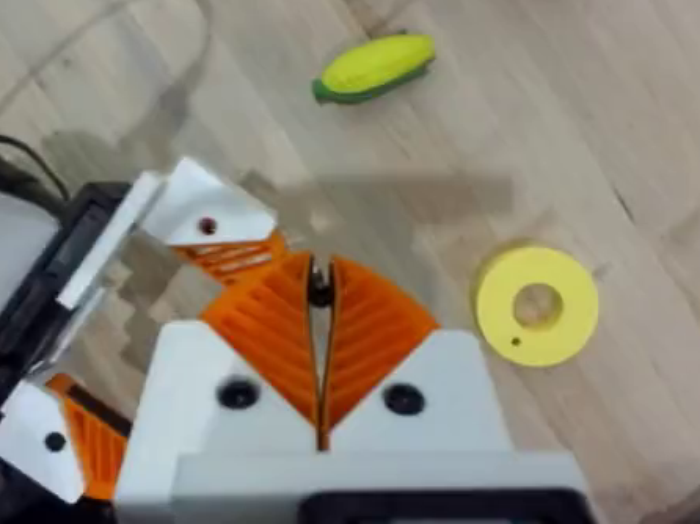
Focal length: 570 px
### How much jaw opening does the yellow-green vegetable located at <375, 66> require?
Something like 4 cm.

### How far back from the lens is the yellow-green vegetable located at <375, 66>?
40 cm from the camera.

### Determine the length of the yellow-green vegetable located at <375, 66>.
About 9 cm, I think.

